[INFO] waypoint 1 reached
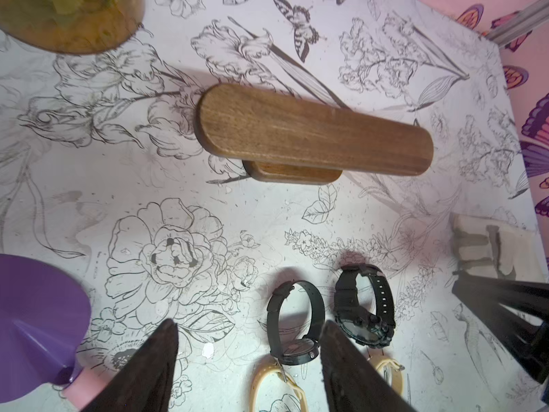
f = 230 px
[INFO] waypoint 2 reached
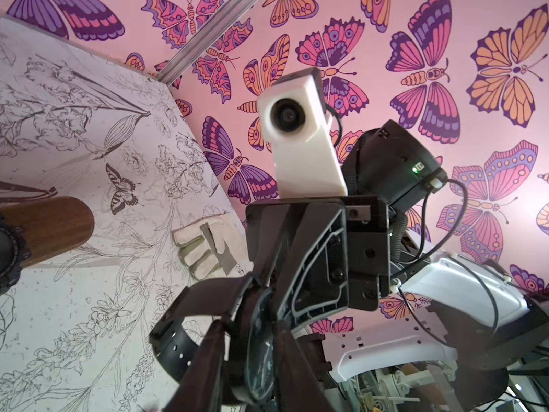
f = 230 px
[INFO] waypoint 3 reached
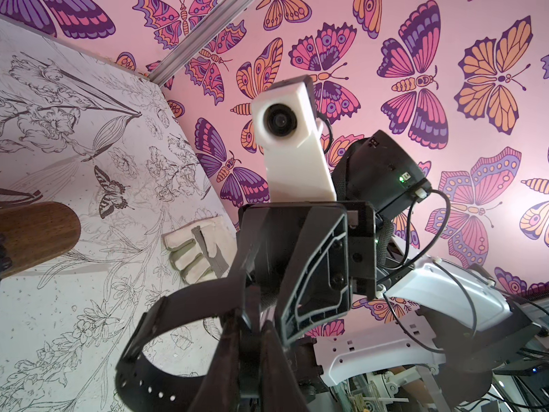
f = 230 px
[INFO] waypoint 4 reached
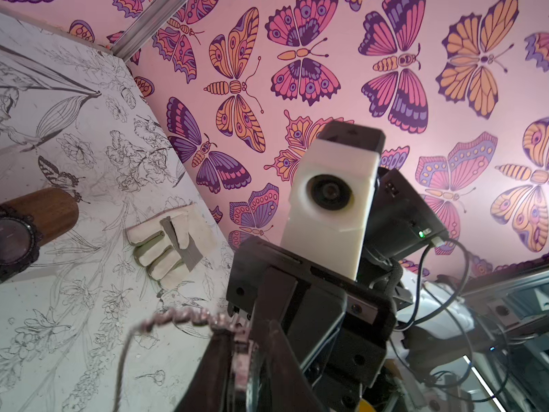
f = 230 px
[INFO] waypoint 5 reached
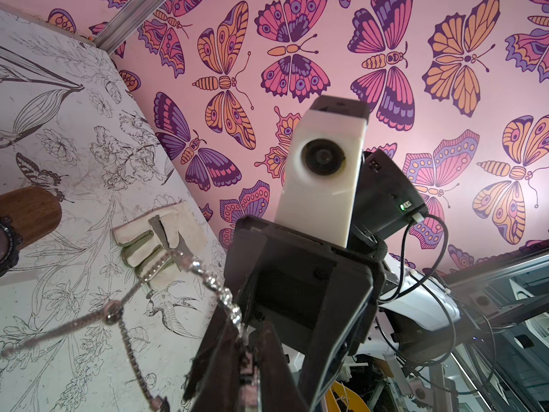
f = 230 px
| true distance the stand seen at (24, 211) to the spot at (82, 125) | 28.4 cm. |
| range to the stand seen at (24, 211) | 19.7 cm. |
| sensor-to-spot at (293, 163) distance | 12.9 cm. |
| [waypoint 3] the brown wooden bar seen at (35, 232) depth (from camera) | 17.8 cm. |
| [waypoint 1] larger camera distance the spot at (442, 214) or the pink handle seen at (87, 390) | The spot at (442, 214). |
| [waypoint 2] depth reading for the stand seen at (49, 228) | 18.5 cm. |
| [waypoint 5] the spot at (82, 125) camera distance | 40.3 cm. |
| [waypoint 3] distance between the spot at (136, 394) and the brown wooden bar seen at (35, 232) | 17.3 cm. |
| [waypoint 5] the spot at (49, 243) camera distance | 27.9 cm. |
